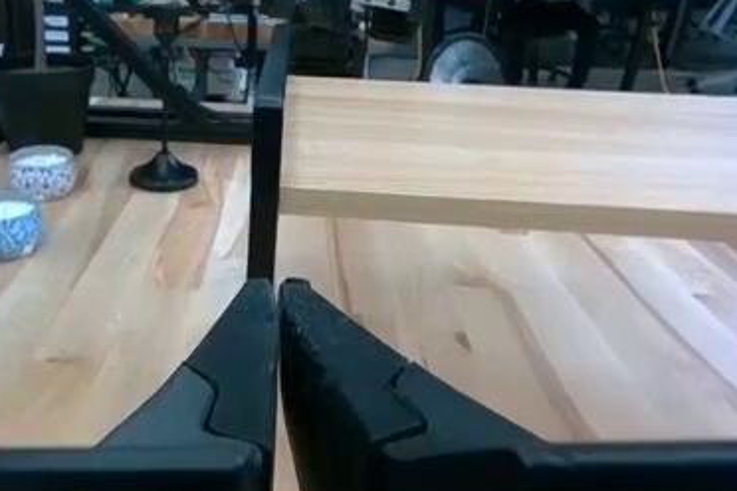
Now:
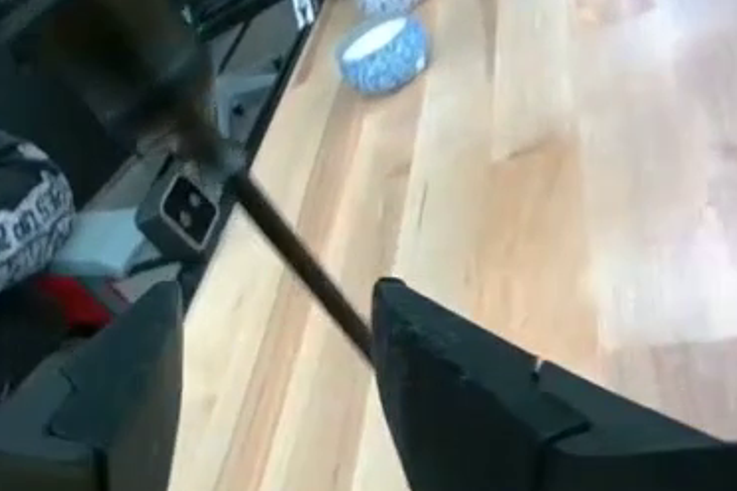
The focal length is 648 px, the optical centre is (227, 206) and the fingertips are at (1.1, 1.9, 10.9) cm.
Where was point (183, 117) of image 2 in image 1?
out of view
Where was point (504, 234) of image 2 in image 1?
[5, 423]
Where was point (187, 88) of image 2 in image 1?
out of view
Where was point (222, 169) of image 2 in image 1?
out of view
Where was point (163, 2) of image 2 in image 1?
out of view
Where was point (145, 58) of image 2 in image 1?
out of view
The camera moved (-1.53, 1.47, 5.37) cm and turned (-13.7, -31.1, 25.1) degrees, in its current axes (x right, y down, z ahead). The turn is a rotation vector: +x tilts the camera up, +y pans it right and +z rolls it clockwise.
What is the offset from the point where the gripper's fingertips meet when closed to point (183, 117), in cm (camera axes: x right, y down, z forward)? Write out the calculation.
Same point in image 1: out of view, so can't triangulate
Depth by eye ≈ 11.2 cm
Right of the camera = (x - centre x) * depth / focal length = (183 - 227) * 11.2 / 648 = -0.8 cm
Down from the camera = (y - centre y) * depth / focal length = (117 - 206) * 11.2 / 648 = -1.5 cm
Offset = (right, down, depth) - fingertips = (-0.8, -1.5, 11.2) - (1.1, 1.9, 10.9) = (-1.9, -3.4, 0.3) cm
Would closing now pinch that exact spot? no
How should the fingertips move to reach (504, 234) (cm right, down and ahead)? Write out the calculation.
Same point in image 1: (5, 423)
Lens distortion: small
Corrected for the turn = (5, 423) rotated by (13.7, 31.1, -25.1) degrees = (434, 255)
Disparity in x = 434 - 504 = -70 px
Pixels from centre = 434 - 227 = 207 px
Depth = (focal length * move right - pixels from centre * move ahead) / disparity = (648 * (-1.53) - 207 * 5.37) / (-70) = (-991.44 - 1111.59) / (-70) = -2103.03 / (-70) = 30.0 cm
Right of the camera = (x - centre x) * depth / focal length = (504 - 227) * 30.0 / 648 = 12.8 cm
Down from the camera = (y - centre y) * depth / focal length = (234 - 206) * 30.0 / 648 = 1.3 cm
Offset = (right, down, depth) - fingertips = (12.8, 1.3, 30.0) - (1.1, 1.9, 10.9) = (11.7, -0.6, 19.1) cm
Would closing now pinch that exact spot? no
